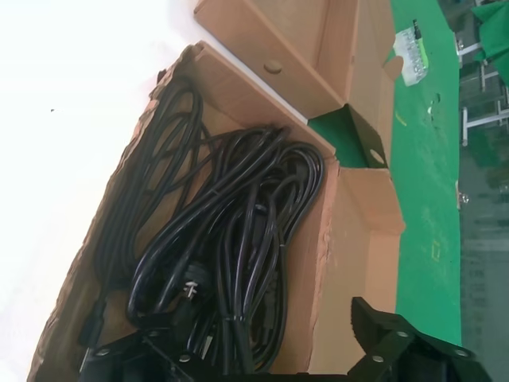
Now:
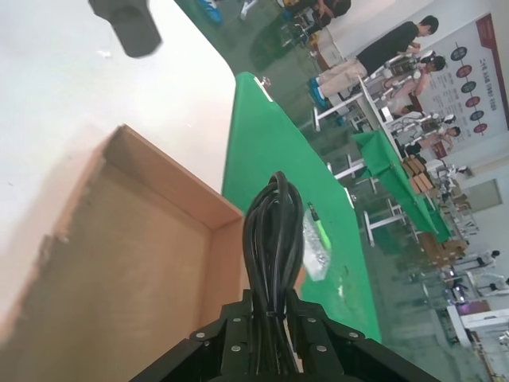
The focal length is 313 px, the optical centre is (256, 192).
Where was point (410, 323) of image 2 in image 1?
[487, 234]
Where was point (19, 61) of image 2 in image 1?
out of view
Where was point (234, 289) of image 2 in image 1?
[348, 16]
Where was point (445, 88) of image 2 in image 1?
out of view
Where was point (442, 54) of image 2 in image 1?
out of view
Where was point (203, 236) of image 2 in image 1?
out of view
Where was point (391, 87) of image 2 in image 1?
out of view
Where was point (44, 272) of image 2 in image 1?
out of view
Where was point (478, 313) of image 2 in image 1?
out of view
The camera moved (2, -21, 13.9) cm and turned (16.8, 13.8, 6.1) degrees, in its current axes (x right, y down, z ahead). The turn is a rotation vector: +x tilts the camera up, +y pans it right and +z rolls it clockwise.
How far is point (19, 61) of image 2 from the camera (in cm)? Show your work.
Same point in image 1: out of view, so can't triangulate
Estimated depth ~ 29.1 cm
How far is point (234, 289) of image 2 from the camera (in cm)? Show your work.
Same point in image 1: (348, 16)
Lens distortion: small
Corrected for the turn = (348, 16) rotated by (-16.8, -13.8, -6.1) degrees = (252, 122)
Parallax in y = 122 - 289 = -167 px
Pixels from centre = 122 - 192 = -70 px
Depth = (focal length * move down - pixels from centre * move ahead) / parallax = (313 * (-21) - (-70) * 13.9) / (-167) = (-6573 - (-973)) / (-167) = -5600 / (-167) = 33.5 cm
